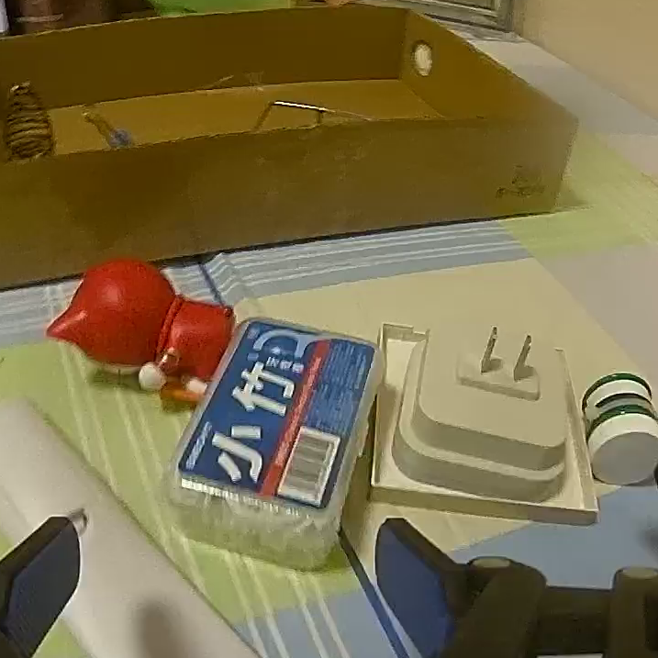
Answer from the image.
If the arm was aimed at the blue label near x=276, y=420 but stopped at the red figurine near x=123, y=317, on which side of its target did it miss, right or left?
left
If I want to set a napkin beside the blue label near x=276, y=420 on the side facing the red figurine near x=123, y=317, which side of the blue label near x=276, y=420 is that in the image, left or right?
left
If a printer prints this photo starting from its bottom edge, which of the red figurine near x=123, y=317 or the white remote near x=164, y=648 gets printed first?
the white remote
